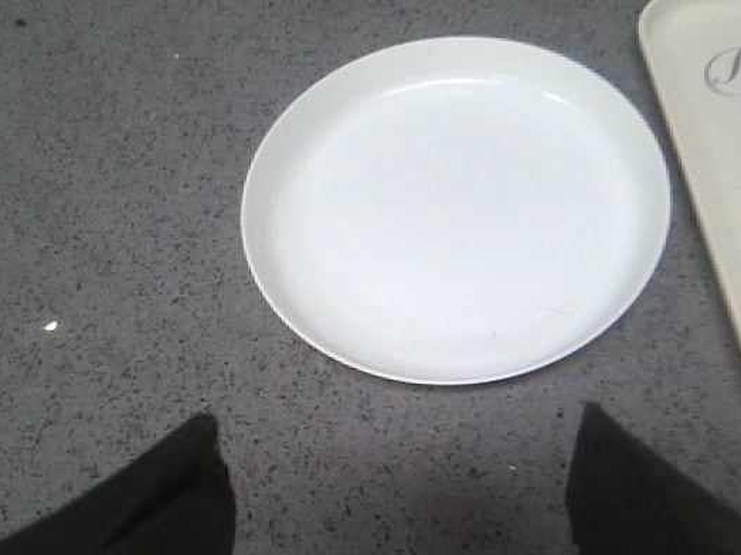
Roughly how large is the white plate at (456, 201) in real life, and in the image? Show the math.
True size ≈ 18.2 cm
Opposite edges: (243, 230), (668, 191)
Size in the image = √((668 − 243)² + (230 − 191)²) = 427 px
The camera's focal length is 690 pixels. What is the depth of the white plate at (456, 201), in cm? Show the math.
Distance = focal length × true size ÷ size in the image = 690 × 18.2 ÷ 427 = 29.4 cm
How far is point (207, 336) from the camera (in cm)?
30.4
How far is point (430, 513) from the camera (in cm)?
25.6
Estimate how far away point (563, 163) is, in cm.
32.4
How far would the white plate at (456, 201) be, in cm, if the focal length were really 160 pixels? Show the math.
Distance = focal length × true size ÷ size in the image = 160 × 18.2 ÷ 427 = 6.8 cm
